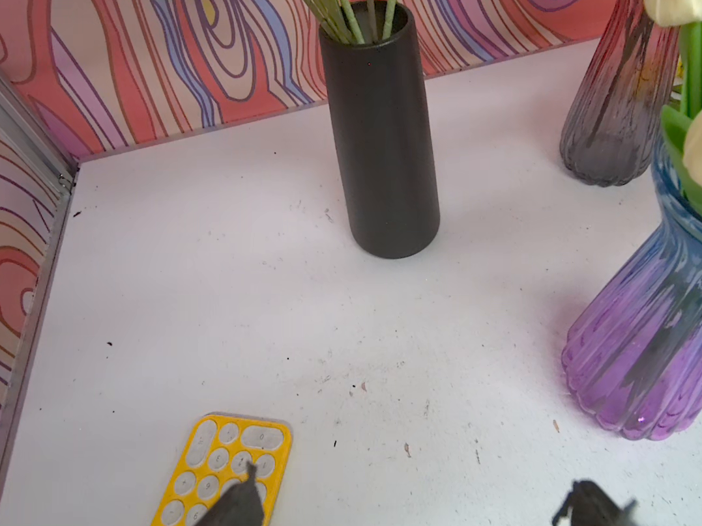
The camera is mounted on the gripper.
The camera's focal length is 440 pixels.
(1) A hand sweeping in sideways from the right side of the frame would come level with which one first, the black vase seen at (374,75) or the yellow calculator seen at (231,441)?
1. the yellow calculator 2. the black vase
Solution: 2.
(2) In a list sorted by decreasing x-coordinate, would an object exactly at the image centre come after or before the yellow calculator seen at (231,441)?
1. after 2. before
Solution: 2.
